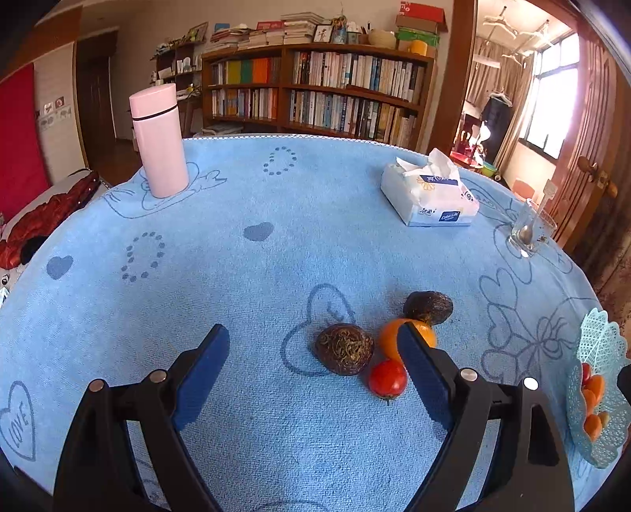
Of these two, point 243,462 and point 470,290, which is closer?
point 243,462

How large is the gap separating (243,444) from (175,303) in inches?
4.84

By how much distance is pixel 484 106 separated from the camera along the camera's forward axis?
2.865 m

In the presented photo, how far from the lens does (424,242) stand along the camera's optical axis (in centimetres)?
26.3

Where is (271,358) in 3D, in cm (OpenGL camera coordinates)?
(-3.0, -7.0, -16.1)

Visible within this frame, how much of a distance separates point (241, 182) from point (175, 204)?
99 millimetres

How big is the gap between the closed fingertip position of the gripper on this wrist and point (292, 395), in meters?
0.058

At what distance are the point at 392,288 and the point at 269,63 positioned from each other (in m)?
1.620

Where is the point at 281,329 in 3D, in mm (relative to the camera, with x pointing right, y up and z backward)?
(-24, -53, -178)

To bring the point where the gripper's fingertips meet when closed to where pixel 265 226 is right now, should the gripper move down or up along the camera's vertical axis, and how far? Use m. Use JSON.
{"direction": "up", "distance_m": 0.070}

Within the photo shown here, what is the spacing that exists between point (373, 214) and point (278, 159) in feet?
0.583

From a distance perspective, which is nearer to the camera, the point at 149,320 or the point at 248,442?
the point at 248,442

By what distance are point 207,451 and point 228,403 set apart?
0.125 ft

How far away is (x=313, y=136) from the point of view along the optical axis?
38.9 centimetres

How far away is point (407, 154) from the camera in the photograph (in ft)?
1.306

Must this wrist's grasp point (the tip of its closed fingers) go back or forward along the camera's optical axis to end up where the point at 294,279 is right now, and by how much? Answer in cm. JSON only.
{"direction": "forward", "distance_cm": 8.0}

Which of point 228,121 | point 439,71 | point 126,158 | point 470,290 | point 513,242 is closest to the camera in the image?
point 470,290

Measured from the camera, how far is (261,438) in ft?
0.392

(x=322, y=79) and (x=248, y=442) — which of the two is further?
(x=322, y=79)

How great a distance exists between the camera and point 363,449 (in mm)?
119

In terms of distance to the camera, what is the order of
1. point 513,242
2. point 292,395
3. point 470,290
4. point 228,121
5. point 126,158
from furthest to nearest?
point 126,158 → point 228,121 → point 513,242 → point 470,290 → point 292,395

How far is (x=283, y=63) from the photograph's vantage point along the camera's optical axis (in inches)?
41.62

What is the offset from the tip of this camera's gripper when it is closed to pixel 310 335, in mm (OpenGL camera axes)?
(-1, -23, -46)

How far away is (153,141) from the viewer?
0.759 feet

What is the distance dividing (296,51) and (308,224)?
4.551 ft

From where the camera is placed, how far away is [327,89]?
3.545 feet

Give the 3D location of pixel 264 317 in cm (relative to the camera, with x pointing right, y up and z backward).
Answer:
(-3.8, -4.5, -18.3)
